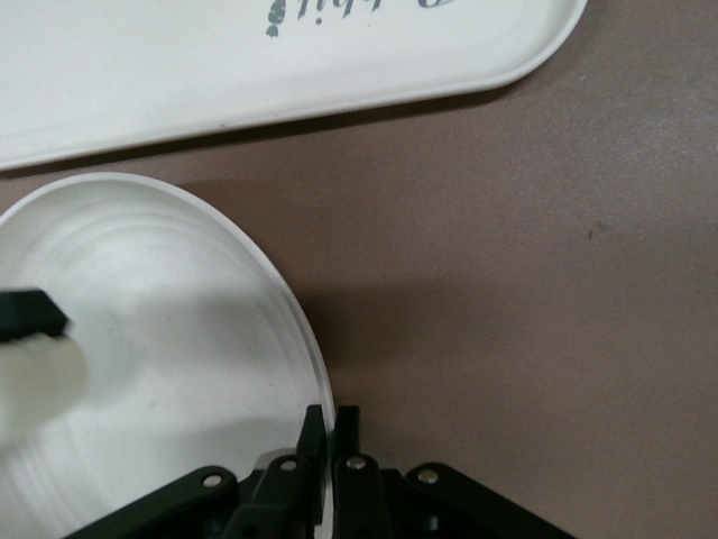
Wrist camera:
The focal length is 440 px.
Point to any tray, then give the depth in metres. Return JSON.
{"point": [224, 67], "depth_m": 0.17}
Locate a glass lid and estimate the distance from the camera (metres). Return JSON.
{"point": null, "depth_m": null}
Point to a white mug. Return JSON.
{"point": null}
